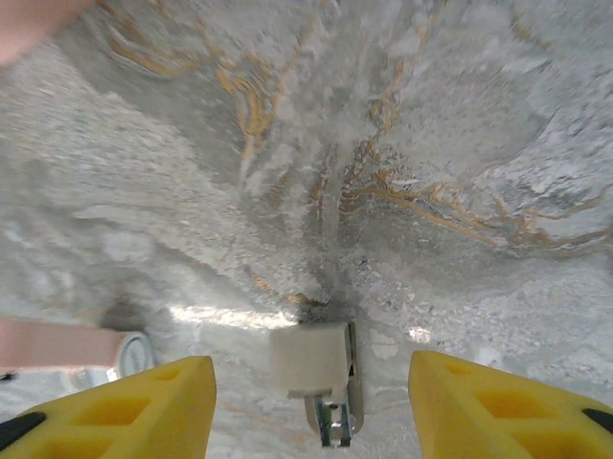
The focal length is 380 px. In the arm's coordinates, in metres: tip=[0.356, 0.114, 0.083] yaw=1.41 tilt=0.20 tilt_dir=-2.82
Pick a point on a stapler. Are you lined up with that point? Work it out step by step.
Stapler: pixel (306, 356)
Spot straight below the gripper: (313, 361)
Offset right in the image ~ -0.001 m
Offset up in the image ~ 0.001 m
Image right, in the arm's axes = (cos(yaw), sin(yaw)) = (cos(1.41), sin(1.41)) = (0.160, 0.987)
Image up, in the arm's axes = (-sin(yaw), cos(yaw)) = (-0.987, 0.160)
Move = offset right * image right + offset up * image up = -0.001 * (0.160, 0.987) + 0.001 * (-0.987, 0.160) = (-0.001, -0.001) m
New position = tip + move = (0.356, 0.114) + (-0.001, -0.001) = (0.355, 0.113) m
Distance to move = sqrt((-0.001)**2 + (-0.001)**2) = 0.001 m
Lined up (within 0.02 m)? 0.001 < 0.02, so yes
